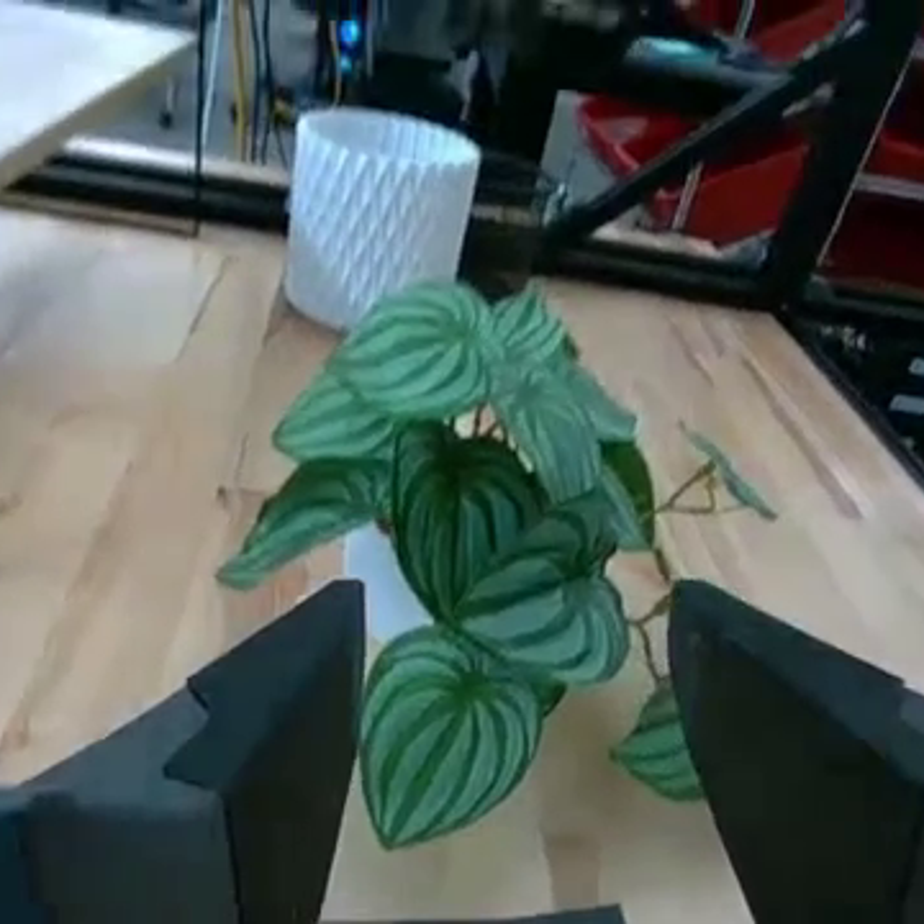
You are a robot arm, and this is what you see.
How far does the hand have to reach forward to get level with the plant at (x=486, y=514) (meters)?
0.156
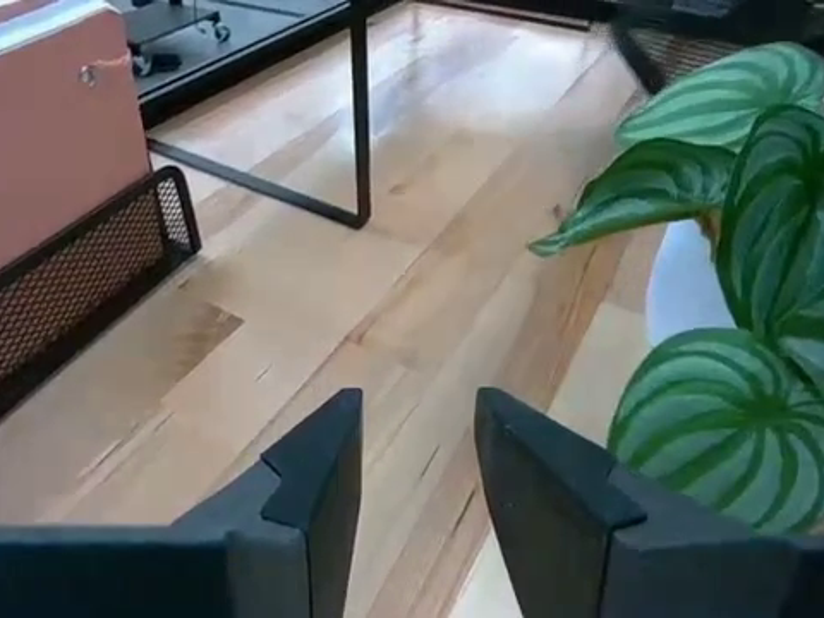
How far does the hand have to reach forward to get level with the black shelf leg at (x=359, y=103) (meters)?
0.204
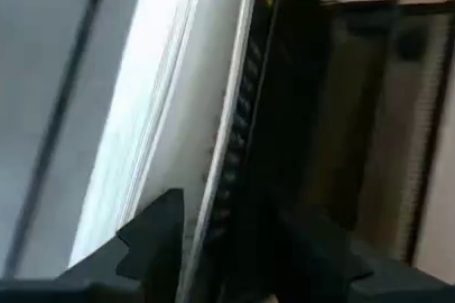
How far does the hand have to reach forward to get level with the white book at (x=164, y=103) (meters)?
0.005
